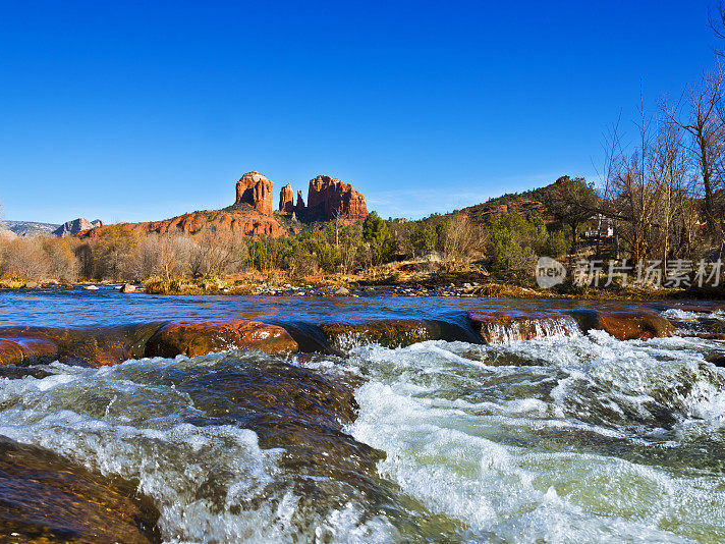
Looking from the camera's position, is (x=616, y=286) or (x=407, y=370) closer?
(x=407, y=370)

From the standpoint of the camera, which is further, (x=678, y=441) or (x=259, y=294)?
(x=259, y=294)

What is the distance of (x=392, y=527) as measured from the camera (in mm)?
2111

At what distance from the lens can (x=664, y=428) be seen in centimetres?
416

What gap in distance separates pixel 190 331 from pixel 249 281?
78.6 ft

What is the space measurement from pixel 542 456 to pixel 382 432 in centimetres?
122

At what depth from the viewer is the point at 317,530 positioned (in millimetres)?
1982

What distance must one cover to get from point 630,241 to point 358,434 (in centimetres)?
1961

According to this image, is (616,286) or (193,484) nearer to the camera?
(193,484)

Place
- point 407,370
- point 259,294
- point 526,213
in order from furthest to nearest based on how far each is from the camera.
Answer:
point 526,213 → point 259,294 → point 407,370

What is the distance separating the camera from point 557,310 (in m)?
10.8

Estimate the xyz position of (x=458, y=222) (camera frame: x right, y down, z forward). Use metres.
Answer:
(8.76, -4.50, 37.54)

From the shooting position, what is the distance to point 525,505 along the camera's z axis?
244 cm

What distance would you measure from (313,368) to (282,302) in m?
10.3

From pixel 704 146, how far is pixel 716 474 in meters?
20.2

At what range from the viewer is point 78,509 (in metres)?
1.79

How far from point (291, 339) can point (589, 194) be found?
2779cm

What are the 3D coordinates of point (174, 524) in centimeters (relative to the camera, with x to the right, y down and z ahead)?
(-94, 126, 202)

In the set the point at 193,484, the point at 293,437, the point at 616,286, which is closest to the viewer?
the point at 193,484

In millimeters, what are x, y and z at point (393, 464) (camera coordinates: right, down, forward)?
(219, 1372, 2923)

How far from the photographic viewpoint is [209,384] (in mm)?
3965

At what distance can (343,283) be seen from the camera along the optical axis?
29508mm

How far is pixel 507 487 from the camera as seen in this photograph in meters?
2.64
